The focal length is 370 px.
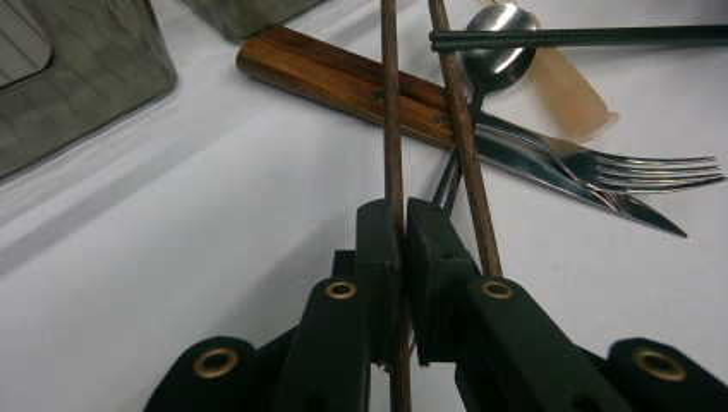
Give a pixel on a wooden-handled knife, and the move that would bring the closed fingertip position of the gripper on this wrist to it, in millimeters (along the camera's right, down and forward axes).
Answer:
[335,79], offset (-22, -61, 44)

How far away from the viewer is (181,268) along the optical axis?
0.13 meters

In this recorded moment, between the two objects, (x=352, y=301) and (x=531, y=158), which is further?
(x=531, y=158)

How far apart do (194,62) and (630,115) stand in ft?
0.71

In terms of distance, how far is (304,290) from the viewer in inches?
5.06

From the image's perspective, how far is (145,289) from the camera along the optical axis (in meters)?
0.12

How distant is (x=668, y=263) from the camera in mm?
154

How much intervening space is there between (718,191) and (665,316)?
8.0 cm

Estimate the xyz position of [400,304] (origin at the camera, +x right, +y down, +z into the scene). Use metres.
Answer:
(0.009, 0.024, 0.090)

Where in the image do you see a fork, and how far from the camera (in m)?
(648,170), 0.170 m

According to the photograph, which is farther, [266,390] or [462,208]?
[462,208]

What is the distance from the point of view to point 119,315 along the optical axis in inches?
4.60

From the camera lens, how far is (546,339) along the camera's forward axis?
58mm

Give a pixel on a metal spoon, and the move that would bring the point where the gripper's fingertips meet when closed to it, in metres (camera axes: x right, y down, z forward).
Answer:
(497,69), offset (0.052, -0.071, 0.059)

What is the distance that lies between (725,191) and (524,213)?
4.27 inches

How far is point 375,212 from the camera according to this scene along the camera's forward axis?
9.5 centimetres

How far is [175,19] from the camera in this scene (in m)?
0.18

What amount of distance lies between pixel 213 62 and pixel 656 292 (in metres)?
0.21

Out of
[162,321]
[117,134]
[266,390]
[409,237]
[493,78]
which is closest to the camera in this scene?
[266,390]

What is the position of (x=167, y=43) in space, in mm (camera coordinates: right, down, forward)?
(-91, -75, 171)
